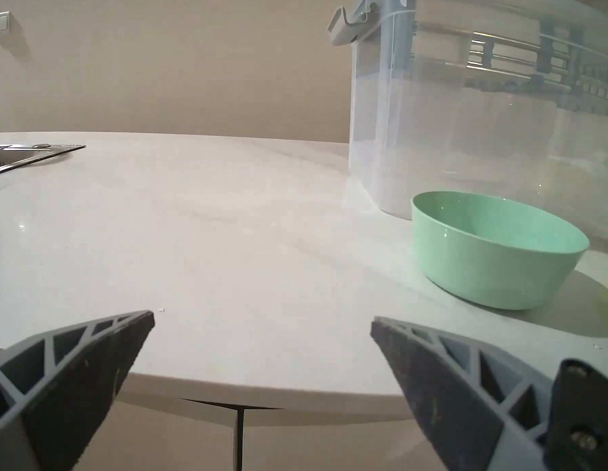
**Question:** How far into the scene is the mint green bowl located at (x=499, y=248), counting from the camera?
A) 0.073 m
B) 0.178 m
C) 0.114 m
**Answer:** B

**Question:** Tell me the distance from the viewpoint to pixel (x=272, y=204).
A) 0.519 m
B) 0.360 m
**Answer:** B

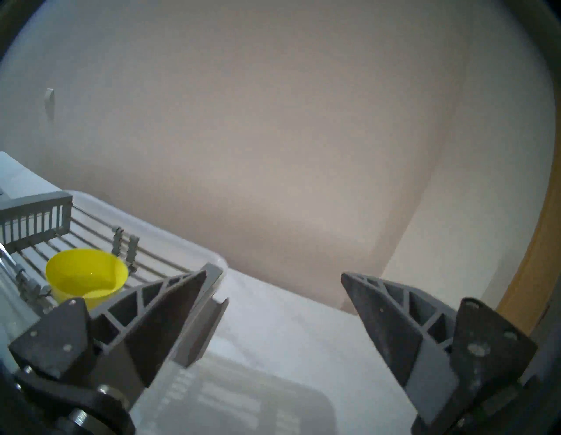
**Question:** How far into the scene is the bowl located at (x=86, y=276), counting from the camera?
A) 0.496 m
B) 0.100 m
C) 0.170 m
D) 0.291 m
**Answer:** D

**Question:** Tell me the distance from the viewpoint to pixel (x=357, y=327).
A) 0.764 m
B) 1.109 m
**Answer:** A

